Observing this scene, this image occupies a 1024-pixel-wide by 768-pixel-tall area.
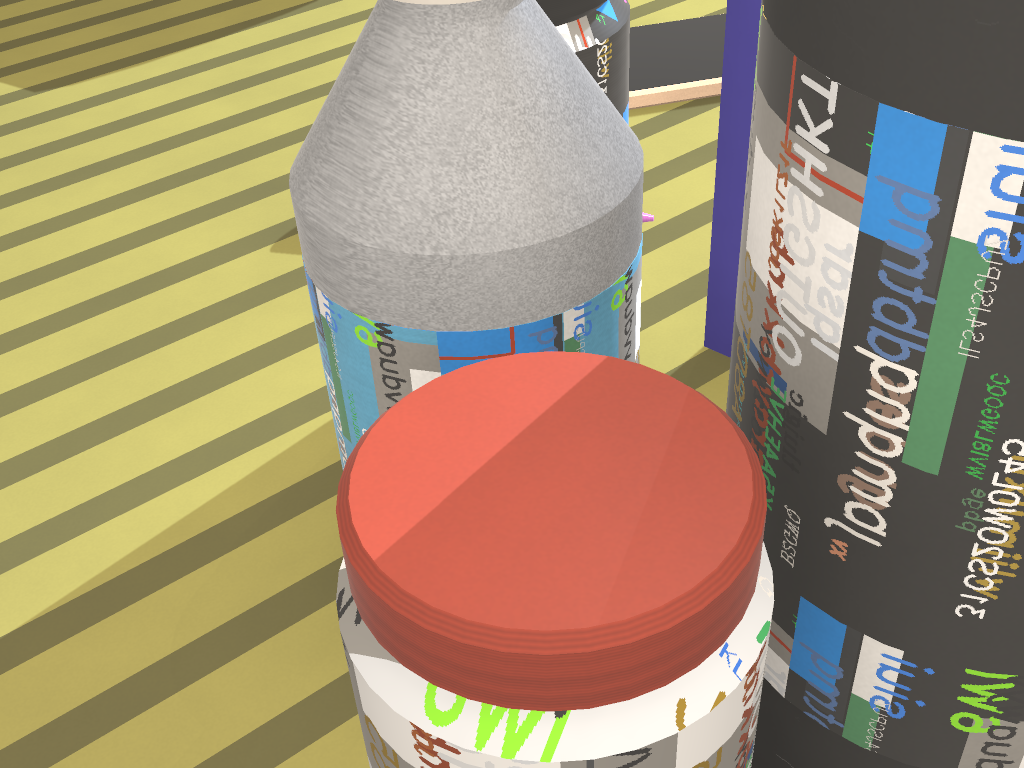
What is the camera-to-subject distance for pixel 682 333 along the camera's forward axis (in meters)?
0.36

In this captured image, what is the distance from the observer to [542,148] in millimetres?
197

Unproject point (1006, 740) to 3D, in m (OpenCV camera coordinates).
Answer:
(0.080, 0.058, 0.187)

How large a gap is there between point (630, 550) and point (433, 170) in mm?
80

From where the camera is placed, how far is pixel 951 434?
154 millimetres

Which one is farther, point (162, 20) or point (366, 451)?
point (162, 20)

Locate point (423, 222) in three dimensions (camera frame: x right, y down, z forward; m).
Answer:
(-0.015, -0.027, 0.196)

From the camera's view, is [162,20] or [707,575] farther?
[162,20]

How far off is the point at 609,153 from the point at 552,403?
0.195 ft

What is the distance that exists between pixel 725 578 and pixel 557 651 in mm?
23

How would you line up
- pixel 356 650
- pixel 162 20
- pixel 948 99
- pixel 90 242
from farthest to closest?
pixel 162 20, pixel 90 242, pixel 356 650, pixel 948 99

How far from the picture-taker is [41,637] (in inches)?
11.01

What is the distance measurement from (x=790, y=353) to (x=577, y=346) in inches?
2.13

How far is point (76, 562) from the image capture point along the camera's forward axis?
299 mm

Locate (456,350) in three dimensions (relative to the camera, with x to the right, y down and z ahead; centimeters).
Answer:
(-1.0, -0.6, 20.8)

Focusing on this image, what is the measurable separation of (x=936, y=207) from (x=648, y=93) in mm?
361

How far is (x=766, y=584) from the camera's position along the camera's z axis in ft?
0.54

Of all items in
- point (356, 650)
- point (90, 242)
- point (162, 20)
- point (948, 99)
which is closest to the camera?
point (948, 99)

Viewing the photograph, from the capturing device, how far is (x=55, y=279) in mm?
406

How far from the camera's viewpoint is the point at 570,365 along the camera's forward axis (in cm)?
17.6

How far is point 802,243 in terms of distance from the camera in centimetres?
15.9

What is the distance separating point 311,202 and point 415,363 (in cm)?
3.4
